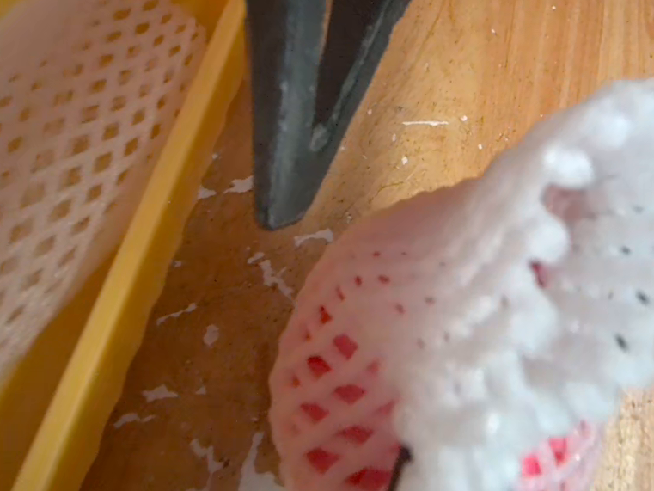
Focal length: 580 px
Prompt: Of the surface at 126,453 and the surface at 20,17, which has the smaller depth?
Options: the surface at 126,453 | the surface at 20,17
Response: the surface at 126,453

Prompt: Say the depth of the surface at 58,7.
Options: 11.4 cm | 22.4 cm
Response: 22.4 cm

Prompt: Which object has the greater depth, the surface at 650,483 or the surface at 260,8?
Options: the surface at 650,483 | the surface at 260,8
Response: the surface at 650,483

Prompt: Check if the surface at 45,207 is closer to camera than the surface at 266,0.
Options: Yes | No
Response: No

